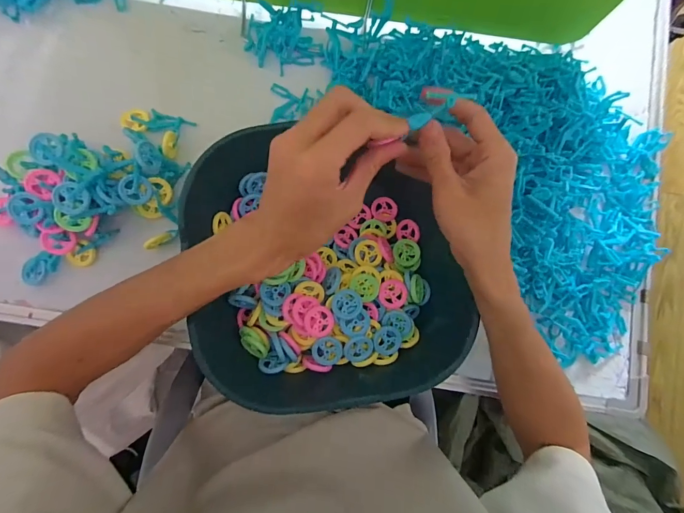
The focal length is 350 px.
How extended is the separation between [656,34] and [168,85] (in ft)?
2.055

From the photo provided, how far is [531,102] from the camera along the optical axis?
1.290 ft

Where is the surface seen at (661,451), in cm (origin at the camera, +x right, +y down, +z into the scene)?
(57.8, 35.3, 63.4)

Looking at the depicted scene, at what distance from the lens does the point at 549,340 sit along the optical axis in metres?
0.410

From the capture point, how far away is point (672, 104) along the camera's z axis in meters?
1.005

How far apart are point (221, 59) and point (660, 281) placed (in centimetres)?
118.6

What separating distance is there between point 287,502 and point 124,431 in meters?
0.260

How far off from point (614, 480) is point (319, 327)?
66.3cm

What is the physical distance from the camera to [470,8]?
0.517 metres

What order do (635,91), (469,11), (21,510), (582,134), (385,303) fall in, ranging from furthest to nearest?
(469,11) → (635,91) → (582,134) → (385,303) → (21,510)

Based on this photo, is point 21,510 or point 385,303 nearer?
point 21,510

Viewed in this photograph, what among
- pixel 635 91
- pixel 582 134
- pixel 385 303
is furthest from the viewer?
pixel 635 91

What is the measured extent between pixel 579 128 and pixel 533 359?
266mm

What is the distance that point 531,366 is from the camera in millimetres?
300

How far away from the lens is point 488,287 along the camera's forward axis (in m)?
0.261

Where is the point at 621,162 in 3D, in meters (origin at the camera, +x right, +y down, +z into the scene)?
(0.344, -0.116, 0.430)

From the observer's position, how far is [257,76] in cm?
41.3

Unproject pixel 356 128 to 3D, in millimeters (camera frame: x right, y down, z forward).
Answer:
(9, -76, 207)

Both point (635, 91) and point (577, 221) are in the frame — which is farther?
point (635, 91)

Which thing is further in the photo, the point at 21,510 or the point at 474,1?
the point at 474,1

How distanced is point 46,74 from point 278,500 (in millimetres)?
550

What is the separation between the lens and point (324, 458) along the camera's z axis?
413mm

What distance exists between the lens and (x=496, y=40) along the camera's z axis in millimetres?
434
